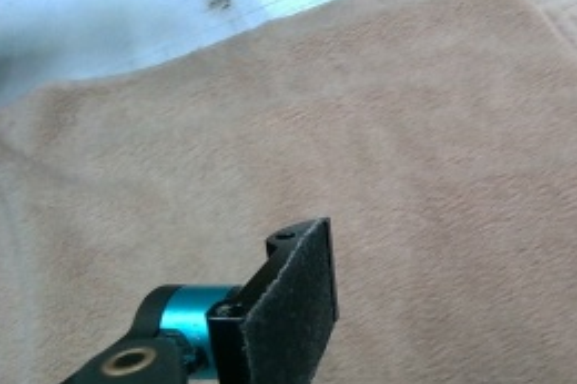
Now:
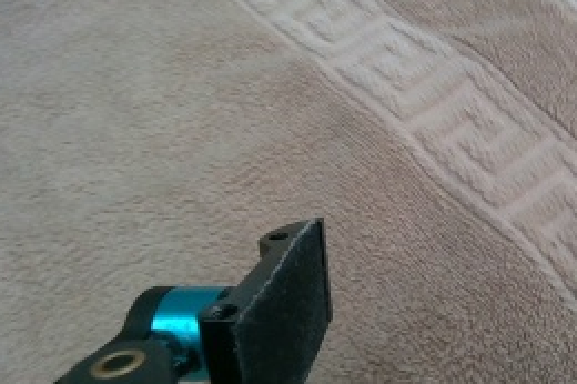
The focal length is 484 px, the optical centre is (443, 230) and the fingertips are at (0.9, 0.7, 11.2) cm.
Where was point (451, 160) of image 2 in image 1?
out of view
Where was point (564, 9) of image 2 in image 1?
out of view
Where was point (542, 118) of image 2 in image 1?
out of view
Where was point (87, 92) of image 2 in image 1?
[456, 93]
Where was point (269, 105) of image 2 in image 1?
out of view
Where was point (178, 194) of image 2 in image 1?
[536, 178]
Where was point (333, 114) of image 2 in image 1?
out of view
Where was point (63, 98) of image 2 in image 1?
[440, 95]
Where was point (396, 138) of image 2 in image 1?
out of view
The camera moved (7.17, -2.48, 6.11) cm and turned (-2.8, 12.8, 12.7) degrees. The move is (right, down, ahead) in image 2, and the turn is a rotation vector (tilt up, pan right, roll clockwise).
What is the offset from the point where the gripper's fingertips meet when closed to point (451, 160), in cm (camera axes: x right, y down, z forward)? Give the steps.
Same point in image 1: out of view, so can't triangulate
Estimated depth ≈ 15.9 cm
Right of the camera = (x − centre x) × depth ÷ focal length = (451 − 443) × 15.9 ÷ 484 = 0.3 cm
Down from the camera = (y − centre y) × depth ÷ focal length = (160 − 230) × 15.9 ÷ 484 = -2.3 cm
Offset = (right, down, depth) − fingertips = (0.3, -2.3, 15.9) − (0.9, 0.7, 11.2) = (-0.6, -3.0, 4.7) cm
Between the fingers? no
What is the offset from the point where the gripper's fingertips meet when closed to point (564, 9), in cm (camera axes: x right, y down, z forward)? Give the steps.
Same point in image 1: out of view, so can't triangulate
Estimated depth ≈ 19.3 cm
Right of the camera = (x − centre x) × depth ÷ focal length = (564 − 443) × 19.3 ÷ 484 = 4.8 cm
Down from the camera = (y − centre y) × depth ÷ focal length = (9 − 230) × 19.3 ÷ 484 = -8.8 cm
Offset = (right, down, depth) − fingertips = (4.8, -8.8, 19.3) − (0.9, 0.7, 11.2) = (3.9, -9.5, 8.1) cm
Between the fingers? no
